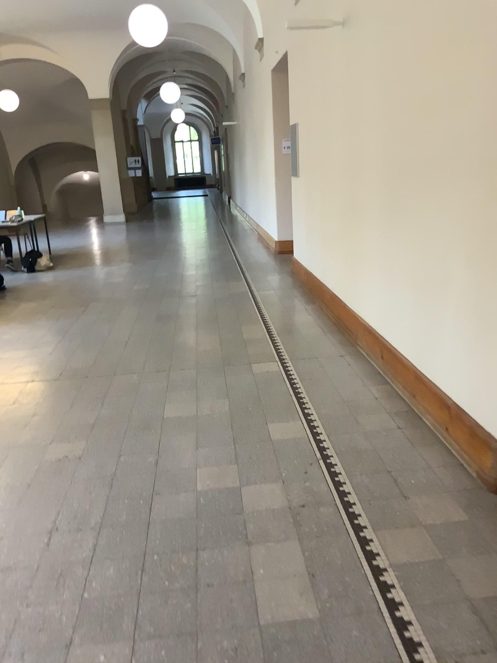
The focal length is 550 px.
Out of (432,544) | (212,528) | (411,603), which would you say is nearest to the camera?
(411,603)

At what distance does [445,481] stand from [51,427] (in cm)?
214

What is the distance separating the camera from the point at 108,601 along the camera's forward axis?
74.6 inches

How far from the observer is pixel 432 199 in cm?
286

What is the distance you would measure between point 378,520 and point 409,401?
3.82 feet

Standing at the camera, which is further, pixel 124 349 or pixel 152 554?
pixel 124 349

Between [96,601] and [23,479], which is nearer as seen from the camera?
[96,601]

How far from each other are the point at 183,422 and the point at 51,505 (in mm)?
917

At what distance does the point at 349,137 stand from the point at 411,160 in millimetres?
1310

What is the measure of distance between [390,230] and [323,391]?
111 centimetres

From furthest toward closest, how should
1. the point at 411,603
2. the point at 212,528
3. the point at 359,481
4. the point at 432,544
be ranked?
the point at 359,481 → the point at 212,528 → the point at 432,544 → the point at 411,603

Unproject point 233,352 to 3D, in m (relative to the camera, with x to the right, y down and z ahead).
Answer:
(-0.11, 0.22, 4.29)

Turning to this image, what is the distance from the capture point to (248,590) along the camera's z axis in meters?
1.90

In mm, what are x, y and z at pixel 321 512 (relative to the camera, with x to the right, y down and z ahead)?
(308, 788, 2307)

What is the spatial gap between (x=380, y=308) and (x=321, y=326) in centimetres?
103

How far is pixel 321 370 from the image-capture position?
3.87 metres

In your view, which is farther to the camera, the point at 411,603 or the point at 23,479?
the point at 23,479

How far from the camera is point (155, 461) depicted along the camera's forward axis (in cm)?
277

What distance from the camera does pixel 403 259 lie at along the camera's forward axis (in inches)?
131

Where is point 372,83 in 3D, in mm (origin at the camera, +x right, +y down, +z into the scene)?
(827, -1591, 3639)

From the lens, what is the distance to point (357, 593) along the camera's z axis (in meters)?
1.87

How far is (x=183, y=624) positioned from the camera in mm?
1780

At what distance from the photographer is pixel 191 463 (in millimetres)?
2738
